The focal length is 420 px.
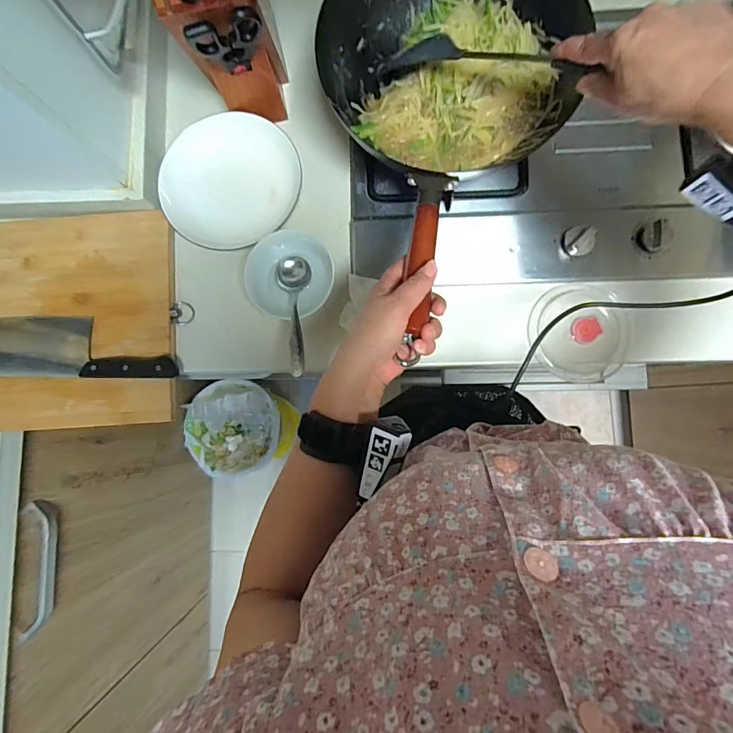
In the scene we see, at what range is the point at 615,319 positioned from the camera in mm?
557

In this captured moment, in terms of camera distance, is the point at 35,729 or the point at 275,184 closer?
the point at 275,184

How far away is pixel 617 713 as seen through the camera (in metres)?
0.142

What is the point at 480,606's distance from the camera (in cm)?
19.5

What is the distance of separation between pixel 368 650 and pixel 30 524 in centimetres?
71.5

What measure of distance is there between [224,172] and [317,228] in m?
0.151

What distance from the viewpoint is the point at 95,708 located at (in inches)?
32.05

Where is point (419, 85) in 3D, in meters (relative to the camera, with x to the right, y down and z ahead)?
(0.066, -0.349, 0.521)

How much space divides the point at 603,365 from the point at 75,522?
914mm

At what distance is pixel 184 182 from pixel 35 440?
1.569 ft

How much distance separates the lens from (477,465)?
11.11 inches

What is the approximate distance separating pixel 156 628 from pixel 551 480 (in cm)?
112.0

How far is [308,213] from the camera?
1.962 ft

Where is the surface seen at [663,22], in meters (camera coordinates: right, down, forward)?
(0.214, -0.248, 0.300)

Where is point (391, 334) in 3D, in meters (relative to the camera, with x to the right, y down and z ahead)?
(0.022, -0.028, 0.364)

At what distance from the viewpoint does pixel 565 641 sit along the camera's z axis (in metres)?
0.164

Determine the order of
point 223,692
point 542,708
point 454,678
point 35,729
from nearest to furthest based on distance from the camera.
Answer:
point 542,708, point 454,678, point 223,692, point 35,729

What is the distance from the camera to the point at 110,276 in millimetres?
605

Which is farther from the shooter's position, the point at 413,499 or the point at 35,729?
the point at 35,729

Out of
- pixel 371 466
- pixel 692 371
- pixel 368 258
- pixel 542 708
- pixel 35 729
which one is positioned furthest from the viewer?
pixel 692 371

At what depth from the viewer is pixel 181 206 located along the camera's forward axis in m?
0.590

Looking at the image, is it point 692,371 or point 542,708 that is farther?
point 692,371

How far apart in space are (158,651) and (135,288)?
88.1 cm
